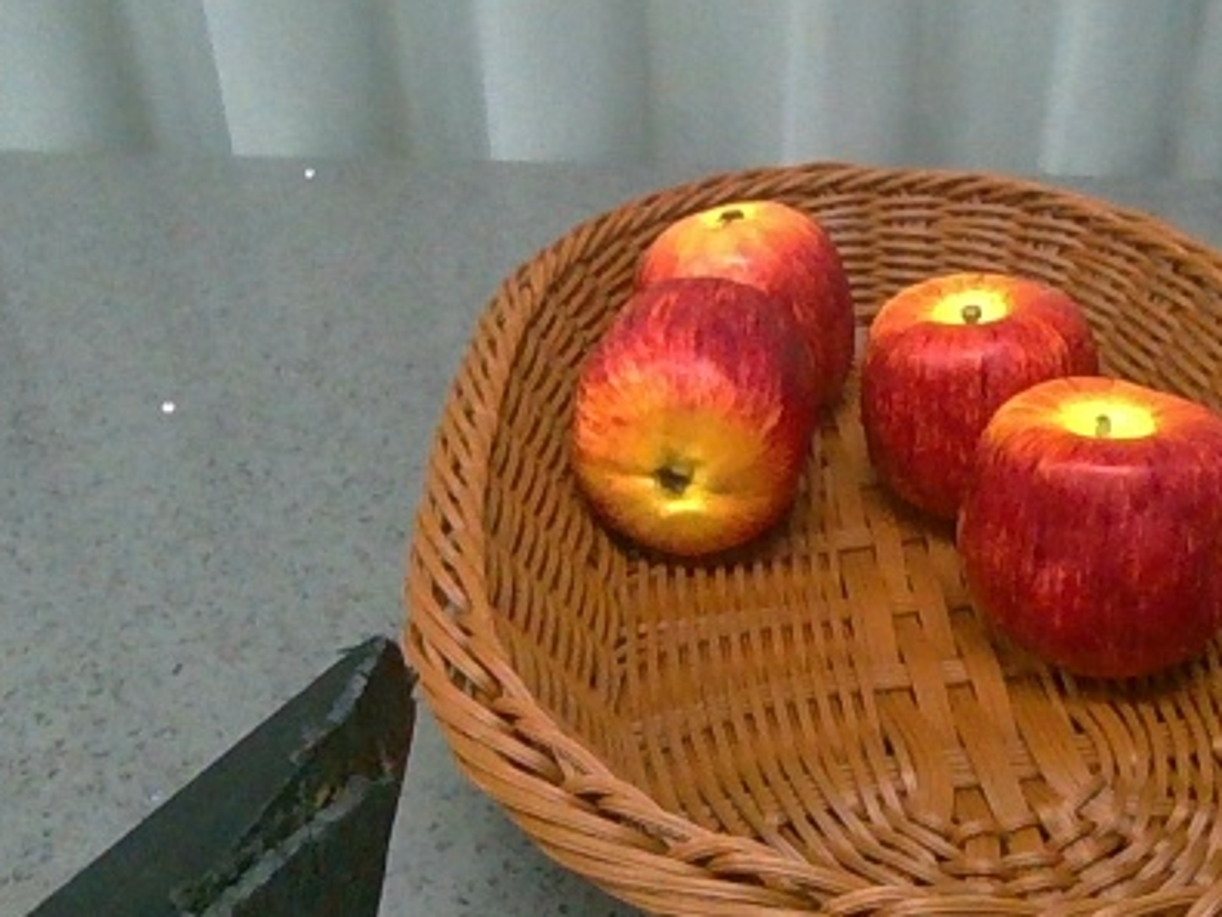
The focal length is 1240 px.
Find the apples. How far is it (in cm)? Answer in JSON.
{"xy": [1103, 523], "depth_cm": 27.4}
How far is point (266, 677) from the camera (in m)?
0.318
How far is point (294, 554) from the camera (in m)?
0.363
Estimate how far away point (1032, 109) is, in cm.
67.6
